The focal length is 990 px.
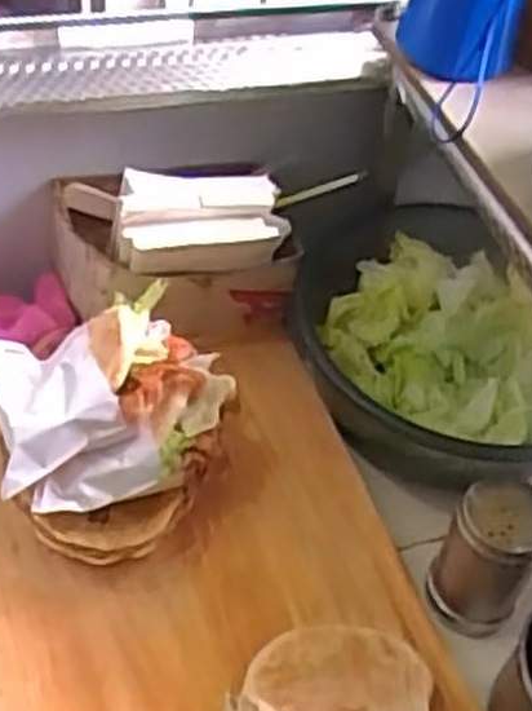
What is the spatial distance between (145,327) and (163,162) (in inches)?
7.57

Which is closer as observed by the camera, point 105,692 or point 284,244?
point 105,692

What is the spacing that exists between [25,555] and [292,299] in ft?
1.03

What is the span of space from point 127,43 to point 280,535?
38.1 centimetres

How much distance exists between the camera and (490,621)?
678mm

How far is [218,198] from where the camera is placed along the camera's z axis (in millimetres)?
740

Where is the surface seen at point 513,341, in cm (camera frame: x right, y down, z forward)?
(19.6, -1.1, 79.7)

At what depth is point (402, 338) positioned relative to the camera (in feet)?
2.68

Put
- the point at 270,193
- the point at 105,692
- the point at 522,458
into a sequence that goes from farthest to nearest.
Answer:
the point at 270,193, the point at 522,458, the point at 105,692

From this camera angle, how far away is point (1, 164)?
2.676 feet

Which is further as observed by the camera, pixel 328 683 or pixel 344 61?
pixel 344 61

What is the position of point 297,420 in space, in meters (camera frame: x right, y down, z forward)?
(0.025, 0.052, 0.789)

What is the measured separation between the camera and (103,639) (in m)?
0.63

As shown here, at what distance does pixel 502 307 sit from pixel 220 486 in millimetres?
275

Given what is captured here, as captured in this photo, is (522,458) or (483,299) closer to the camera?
(522,458)

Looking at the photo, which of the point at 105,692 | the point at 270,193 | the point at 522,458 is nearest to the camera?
the point at 105,692

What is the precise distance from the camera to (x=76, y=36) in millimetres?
757

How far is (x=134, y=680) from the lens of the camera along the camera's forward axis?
2.035 feet

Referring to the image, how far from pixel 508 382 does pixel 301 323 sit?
0.610ft

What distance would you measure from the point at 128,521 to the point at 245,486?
0.09 m

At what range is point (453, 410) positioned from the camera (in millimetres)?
760

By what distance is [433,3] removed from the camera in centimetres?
71.3

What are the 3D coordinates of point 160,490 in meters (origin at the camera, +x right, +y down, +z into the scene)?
(-0.071, 0.091, 0.664)
